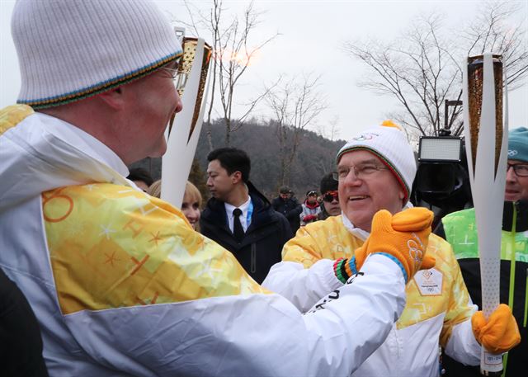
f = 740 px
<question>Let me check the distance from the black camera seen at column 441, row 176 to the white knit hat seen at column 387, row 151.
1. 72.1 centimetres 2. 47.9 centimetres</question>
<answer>1</answer>
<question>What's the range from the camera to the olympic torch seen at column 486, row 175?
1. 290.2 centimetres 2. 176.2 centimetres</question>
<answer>2</answer>
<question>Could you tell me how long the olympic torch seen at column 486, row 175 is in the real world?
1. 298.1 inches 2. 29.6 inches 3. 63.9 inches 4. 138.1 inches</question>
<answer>2</answer>
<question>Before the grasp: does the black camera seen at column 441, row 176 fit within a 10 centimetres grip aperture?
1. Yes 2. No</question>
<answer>2</answer>
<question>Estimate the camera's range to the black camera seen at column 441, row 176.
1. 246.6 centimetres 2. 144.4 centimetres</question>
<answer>1</answer>
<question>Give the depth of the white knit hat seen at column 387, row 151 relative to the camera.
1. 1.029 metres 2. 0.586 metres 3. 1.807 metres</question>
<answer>3</answer>
